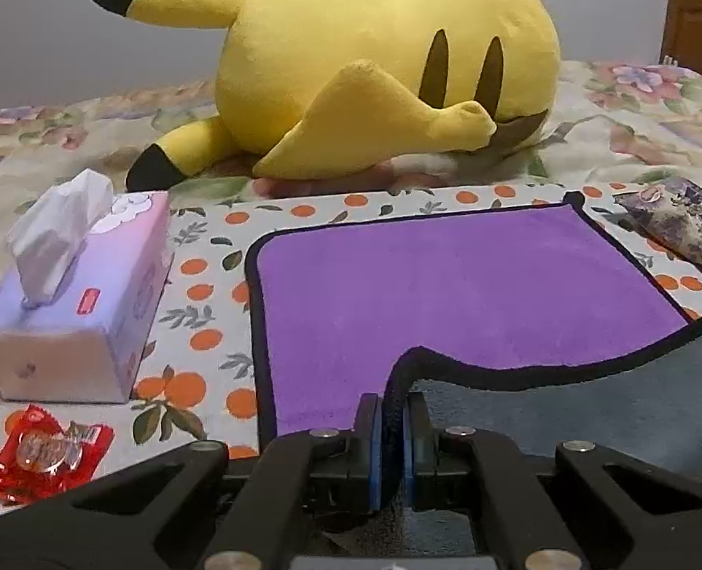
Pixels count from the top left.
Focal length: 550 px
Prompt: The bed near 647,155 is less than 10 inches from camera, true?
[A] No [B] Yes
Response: A

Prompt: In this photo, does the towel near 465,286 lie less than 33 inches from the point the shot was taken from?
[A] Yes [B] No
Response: A

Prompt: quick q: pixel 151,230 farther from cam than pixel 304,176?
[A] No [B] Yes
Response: A

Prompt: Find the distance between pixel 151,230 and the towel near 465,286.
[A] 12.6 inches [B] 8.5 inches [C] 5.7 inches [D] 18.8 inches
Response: B

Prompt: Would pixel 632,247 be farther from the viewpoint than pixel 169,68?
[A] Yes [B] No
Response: B

